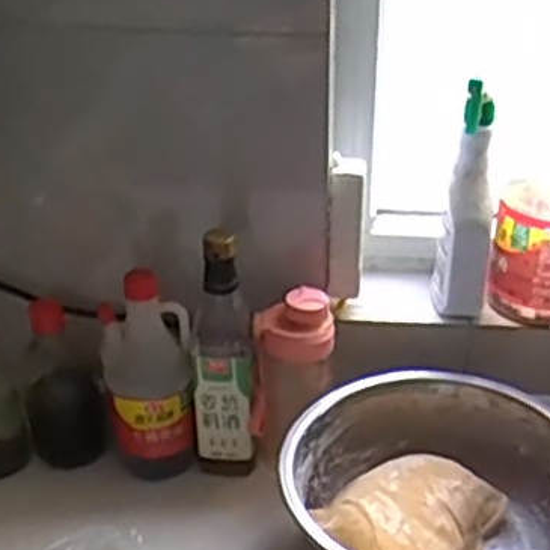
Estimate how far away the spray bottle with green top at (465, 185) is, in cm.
92.8
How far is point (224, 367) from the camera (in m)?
0.892
